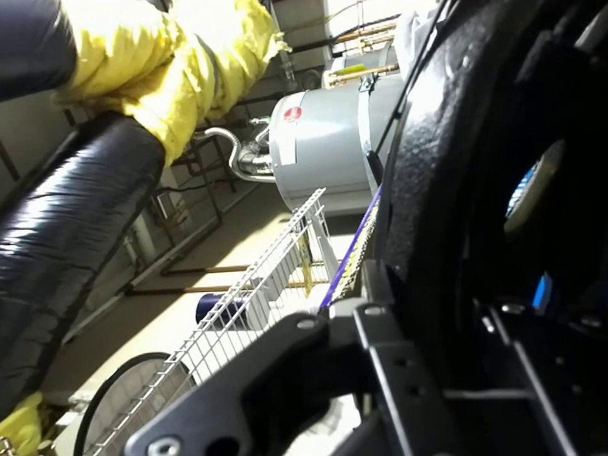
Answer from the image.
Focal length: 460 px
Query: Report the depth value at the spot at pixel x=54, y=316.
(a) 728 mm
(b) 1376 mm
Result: (b)
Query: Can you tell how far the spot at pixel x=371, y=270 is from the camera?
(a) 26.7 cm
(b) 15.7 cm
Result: (b)
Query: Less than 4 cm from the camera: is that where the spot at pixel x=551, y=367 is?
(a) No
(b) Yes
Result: (a)
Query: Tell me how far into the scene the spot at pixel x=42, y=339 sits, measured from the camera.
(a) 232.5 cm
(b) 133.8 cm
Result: (b)
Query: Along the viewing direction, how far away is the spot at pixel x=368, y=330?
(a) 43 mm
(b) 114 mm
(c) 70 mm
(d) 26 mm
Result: (b)
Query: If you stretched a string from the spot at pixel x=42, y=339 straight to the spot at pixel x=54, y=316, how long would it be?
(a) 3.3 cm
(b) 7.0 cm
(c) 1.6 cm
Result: (b)
